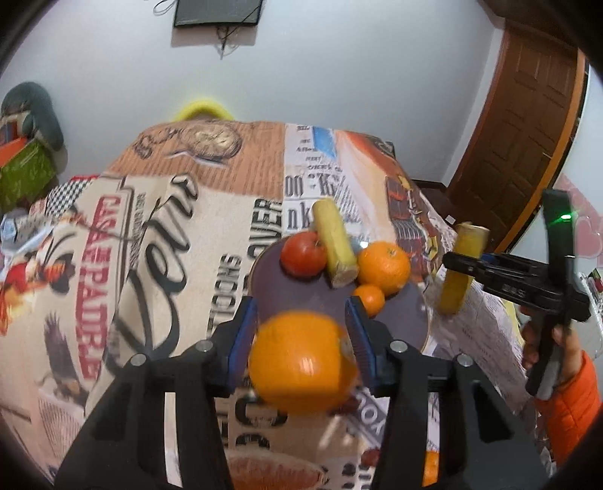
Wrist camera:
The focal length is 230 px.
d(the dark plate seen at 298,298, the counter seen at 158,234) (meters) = 0.166
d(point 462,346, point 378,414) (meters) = 0.145
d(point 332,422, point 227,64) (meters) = 1.279
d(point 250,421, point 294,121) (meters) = 1.326
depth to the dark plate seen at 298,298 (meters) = 0.224
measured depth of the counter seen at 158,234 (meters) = 0.220
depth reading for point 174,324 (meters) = 0.177
